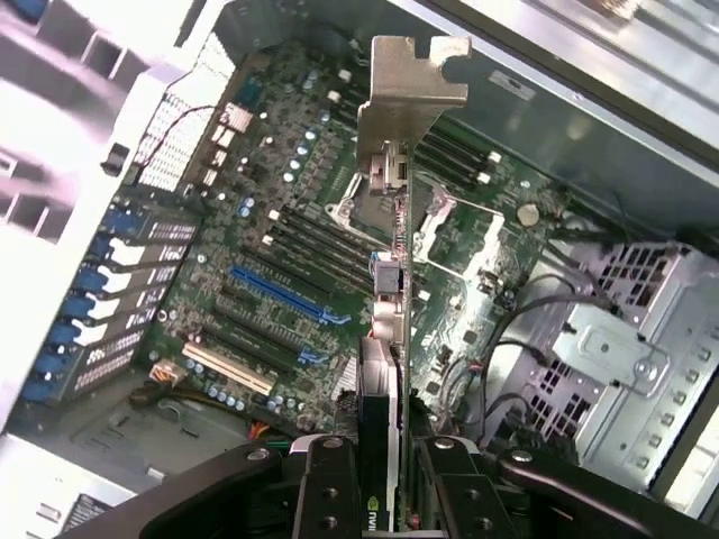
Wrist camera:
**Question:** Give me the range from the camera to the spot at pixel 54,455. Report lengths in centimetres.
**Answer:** 26.1

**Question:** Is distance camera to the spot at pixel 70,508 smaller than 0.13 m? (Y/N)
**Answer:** N

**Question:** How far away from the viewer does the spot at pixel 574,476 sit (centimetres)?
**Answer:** 9.1

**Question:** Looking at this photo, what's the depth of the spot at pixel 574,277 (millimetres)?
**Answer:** 420

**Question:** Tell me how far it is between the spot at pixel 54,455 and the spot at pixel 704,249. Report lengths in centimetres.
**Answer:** 47.5

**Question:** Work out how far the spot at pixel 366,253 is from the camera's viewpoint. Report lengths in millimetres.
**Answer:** 401

